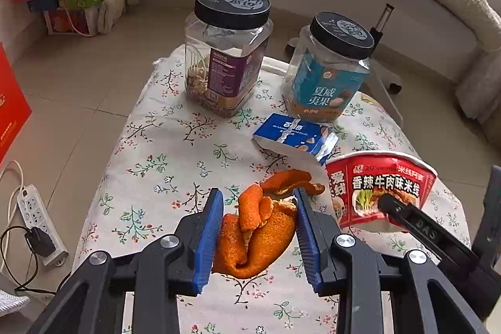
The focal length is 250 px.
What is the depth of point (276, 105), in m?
0.400
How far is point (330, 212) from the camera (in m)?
0.306
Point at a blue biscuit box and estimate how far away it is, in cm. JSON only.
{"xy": [283, 135], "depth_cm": 33.4}
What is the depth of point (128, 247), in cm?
22.0
